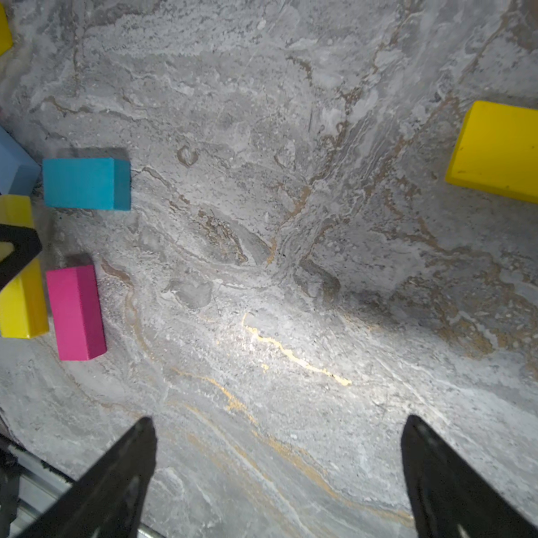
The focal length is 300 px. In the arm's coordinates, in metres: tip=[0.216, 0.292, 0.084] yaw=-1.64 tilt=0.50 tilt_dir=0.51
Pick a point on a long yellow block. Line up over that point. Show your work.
Long yellow block: at (21, 307)
Going straight down, the gripper lands at: (323, 353)
Error right in the image: about -0.205 m
Error up in the image: about 0.015 m
Image right, in the arm's axes = (cos(yaw), sin(yaw)) = (cos(-1.64), sin(-1.64)) = (-0.069, -0.998)
Image up, in the arm's axes = (-sin(yaw), cos(yaw)) = (0.998, -0.069)
Move = error right * image right + error up * image up = -0.205 * (-0.069, -0.998) + 0.015 * (0.998, -0.069) = (0.029, 0.204) m
Goal = tip + move = (0.216, 0.292) + (0.029, 0.204) = (0.245, 0.496) m
Distance to move = sqrt(0.029^2 + 0.204^2) = 0.206 m
Already lined up (within 0.02 m)? 0.206 >= 0.02, so no
